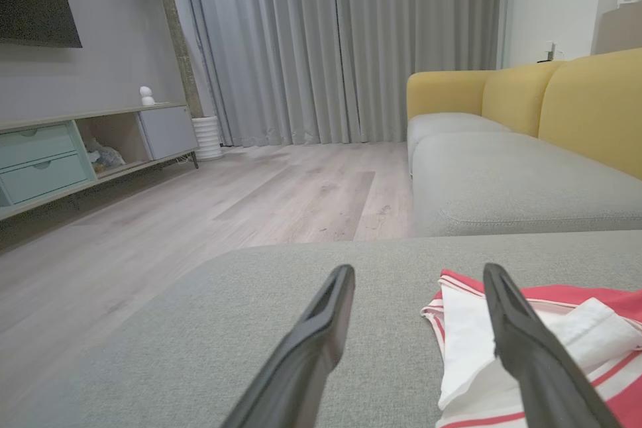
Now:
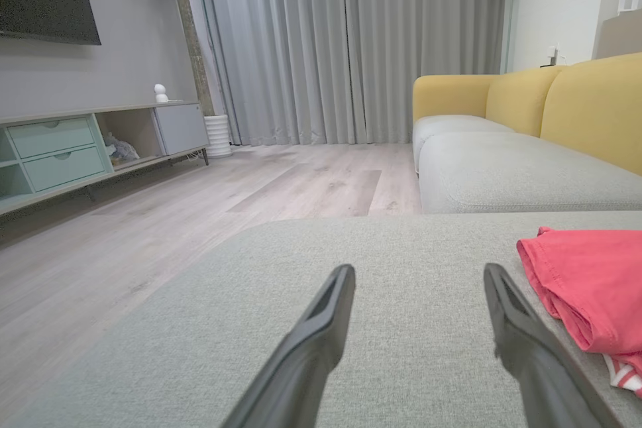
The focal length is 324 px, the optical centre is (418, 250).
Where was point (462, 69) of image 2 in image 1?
[457, 63]
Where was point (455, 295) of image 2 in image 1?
[435, 371]
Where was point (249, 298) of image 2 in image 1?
[185, 372]
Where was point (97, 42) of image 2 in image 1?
[77, 44]
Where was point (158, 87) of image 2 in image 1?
[143, 89]
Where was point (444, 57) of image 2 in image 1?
[439, 51]
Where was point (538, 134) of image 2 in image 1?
[536, 134]
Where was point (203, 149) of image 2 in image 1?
[192, 152]
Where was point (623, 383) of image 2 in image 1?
out of view
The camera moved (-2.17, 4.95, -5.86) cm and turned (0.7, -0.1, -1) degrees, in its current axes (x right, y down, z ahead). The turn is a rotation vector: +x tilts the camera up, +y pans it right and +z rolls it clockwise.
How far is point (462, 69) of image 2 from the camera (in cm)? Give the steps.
Same point in image 1: (457, 63)
Lens distortion: small
Corrected for the turn = (457, 63) rotated by (-0.7, 0.1, 1) degrees = (461, 69)
Disparity in x = 461 - 462 = -1 px, too small to triangulate
Depth: about 338.6 cm
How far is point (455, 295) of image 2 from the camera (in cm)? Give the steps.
Same point in image 1: (435, 371)
Lens distortion: small
Corrected for the turn = (435, 371) rotated by (-0.7, 0.1, 1) degrees = (433, 376)
Disparity in y = 376 - 295 = 81 px
Pixels from centre = 376 - 250 = 126 px
Depth = (focal length * move down - pixels from centre * move ahead) / disparity = (324 * 4.95 - 126 * (-5.86)) / 81 = (1603.8 - (-738.36)) / 81 = 2342.16 / 81 = 28.9 cm
